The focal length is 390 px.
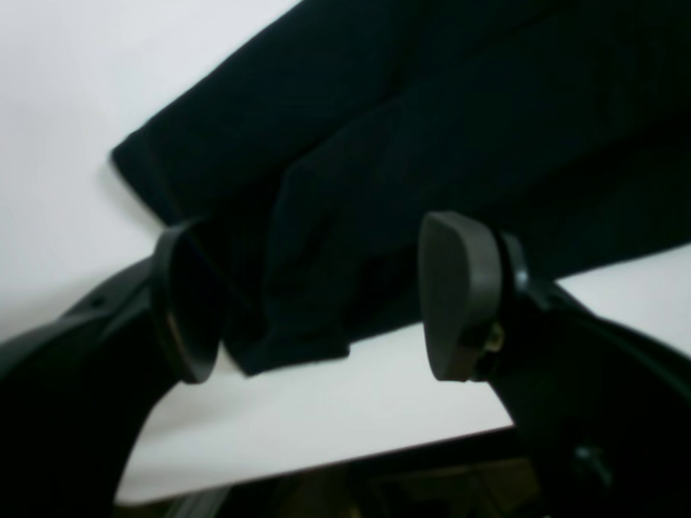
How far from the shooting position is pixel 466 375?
8.9 centimetres

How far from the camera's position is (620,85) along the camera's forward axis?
0.151 m

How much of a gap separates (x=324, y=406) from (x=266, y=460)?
0.235 ft

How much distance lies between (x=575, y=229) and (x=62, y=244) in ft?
0.982

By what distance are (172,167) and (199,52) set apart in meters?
0.060

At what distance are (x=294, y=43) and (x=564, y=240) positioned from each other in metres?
0.149

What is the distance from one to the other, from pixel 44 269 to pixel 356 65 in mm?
247

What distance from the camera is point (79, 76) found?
0.698ft

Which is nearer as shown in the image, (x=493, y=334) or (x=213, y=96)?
(x=493, y=334)

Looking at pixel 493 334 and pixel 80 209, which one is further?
pixel 80 209

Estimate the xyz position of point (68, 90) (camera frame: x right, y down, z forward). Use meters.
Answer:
(-0.157, -0.096, 0.217)

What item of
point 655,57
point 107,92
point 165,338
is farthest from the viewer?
point 107,92

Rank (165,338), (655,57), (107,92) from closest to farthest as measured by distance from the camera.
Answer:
(165,338), (655,57), (107,92)

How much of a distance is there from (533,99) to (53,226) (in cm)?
28.5

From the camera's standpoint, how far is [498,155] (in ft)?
0.556

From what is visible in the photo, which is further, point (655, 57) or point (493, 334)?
point (655, 57)

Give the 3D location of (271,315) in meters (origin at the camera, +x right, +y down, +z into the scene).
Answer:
(-0.043, 0.033, 0.226)

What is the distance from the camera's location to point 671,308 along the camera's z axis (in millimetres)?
177

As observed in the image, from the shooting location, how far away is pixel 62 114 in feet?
0.731

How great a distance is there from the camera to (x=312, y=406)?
0.247 meters

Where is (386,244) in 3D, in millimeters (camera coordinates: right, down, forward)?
(20, -7, 196)

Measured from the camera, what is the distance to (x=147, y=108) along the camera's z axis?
0.690 ft

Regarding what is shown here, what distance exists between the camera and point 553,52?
0.505 ft
